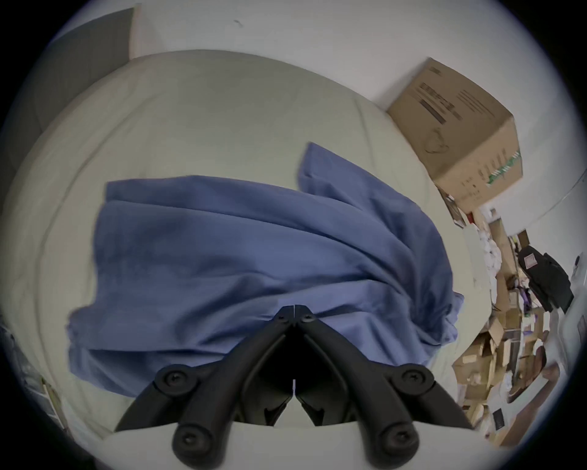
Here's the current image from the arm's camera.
The depth at the point at (281, 200) is 177 mm.
Seen from the camera, the point at (174, 351) lies at a depth of 102 mm.
Of the point at (260, 178) and the point at (349, 319), the more distant from the viewpoint is the point at (260, 178).
Measured in 3D, the distance from the point at (281, 200) to the point at (250, 210) is 33 mm.
